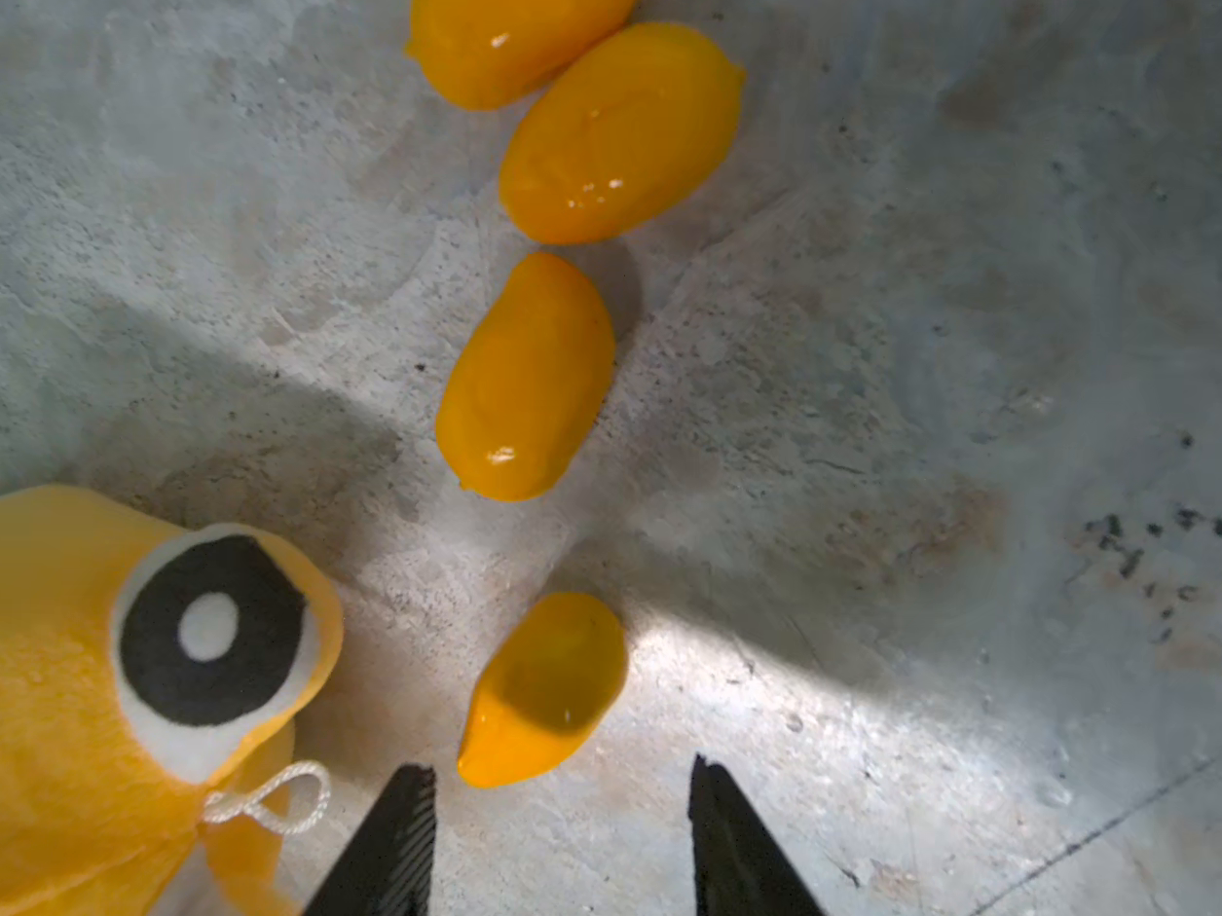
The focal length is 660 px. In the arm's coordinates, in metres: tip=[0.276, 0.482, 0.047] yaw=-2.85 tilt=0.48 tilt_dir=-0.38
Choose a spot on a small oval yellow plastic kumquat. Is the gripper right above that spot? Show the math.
Small oval yellow plastic kumquat: at (552, 680)
Spot straight below the gripper: (585, 733)
Gap right in the picture ≈ -0.005 m
Gap up in the picture ≈ 0.009 m
Picture right, in the arm's axes = (cos(yaw), sin(yaw)) = (cos(-2.85), sin(-2.85)) = (-0.958, -0.287)
Picture up, in the arm's axes = (-sin(yaw), cos(yaw)) = (0.287, -0.958)
Move = gap right × picture right + gap up × picture up = -0.005 × (-0.958, -0.287) + 0.009 × (0.287, -0.958) = (0.007, -0.007) m
Goal = tip + move = (0.276, 0.482) + (0.007, -0.007) = (0.283, 0.475) m
Distance to move = √(0.007² + (-0.007)²) = 0.010 m
Lined up (within 0.02 m)? 0.010 < 0.02, so yes
